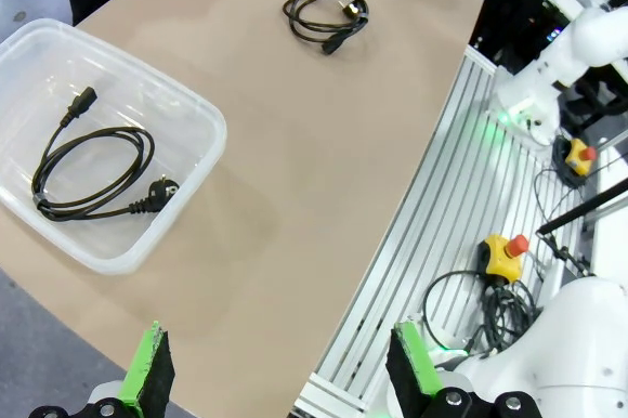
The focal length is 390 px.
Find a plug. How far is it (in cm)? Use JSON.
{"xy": [159, 185], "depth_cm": 42.8}
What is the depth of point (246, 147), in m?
0.53
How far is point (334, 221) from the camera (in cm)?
52.1
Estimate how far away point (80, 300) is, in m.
0.41
